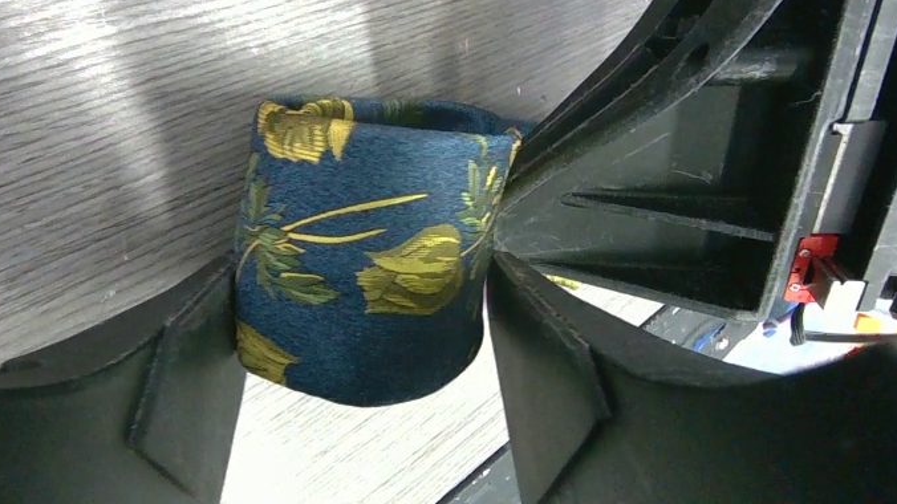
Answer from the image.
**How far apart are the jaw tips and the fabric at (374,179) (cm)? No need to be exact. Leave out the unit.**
5

